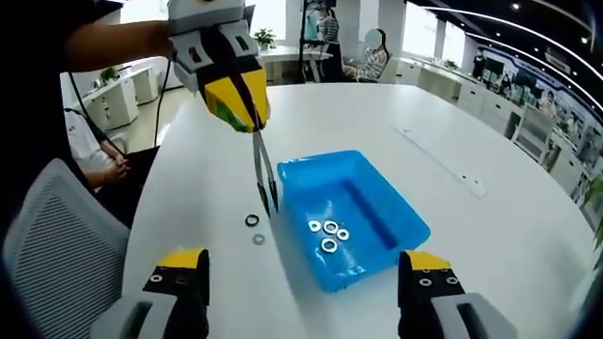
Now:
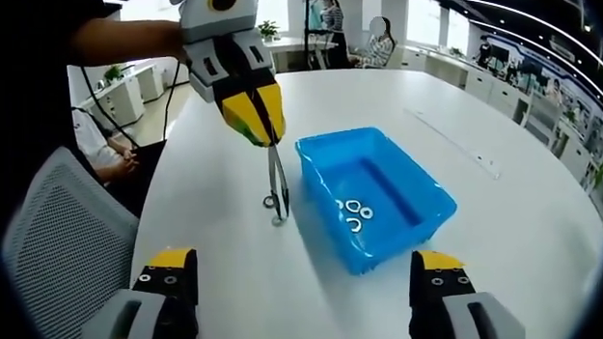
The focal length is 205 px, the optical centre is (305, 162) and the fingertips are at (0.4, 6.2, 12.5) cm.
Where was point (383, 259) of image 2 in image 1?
[355, 280]
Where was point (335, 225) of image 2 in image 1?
[309, 248]
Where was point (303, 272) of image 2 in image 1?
[281, 291]
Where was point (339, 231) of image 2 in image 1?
[312, 254]
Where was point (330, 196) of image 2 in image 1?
[307, 218]
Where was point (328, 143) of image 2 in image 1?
[310, 166]
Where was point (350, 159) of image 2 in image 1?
[332, 181]
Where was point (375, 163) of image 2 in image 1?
[356, 185]
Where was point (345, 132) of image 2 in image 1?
[328, 155]
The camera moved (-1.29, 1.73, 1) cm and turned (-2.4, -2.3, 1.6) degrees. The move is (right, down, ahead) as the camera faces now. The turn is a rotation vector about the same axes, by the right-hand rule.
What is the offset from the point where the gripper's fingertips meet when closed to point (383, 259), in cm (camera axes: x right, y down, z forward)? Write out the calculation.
In image 1: (355, 280)
Lens distortion: too large to triangulate
Estimated depth ≈ 16.1 cm
Right of the camera ≈ 7.0 cm
Down from the camera ≈ 8.8 cm
From the fingertips = (right, down, depth) - fingertips = (7.0, 8.8, 16.1) - (0.4, 6.2, 12.5) = (6.6, 2.6, 3.6) cm
Is that point where the fingertips would close? no
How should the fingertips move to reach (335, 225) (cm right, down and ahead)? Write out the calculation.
In image 1: (309, 248)
Lens distortion: small
Corrected for the turn = (309, 248) rotated by (2.4, 2.3, -1.6) degrees = (319, 238)
Parallax in x = 319 - 335 = -16 px
Pixels from centre = 319 - 305 = 14 px
Depth = (focal length * move right - pixels from centre * move ahead) / parallax = (205 * (-1.29) - 14 * 1) / (-16) = (-264.45 - 14) / (-16) = -278.45 / (-16) = 17.4 cm
Right of the camera ≈ 2.6 cm
Down from the camera ≈ 5.6 cm
From the fingertips = (right, down, depth) - fingertips = (2.6, 5.6, 17.4) - (0.4, 6.2, 12.5) = (2.2, -0.6, 4.9) cm
Is that point where the fingertips would close? no
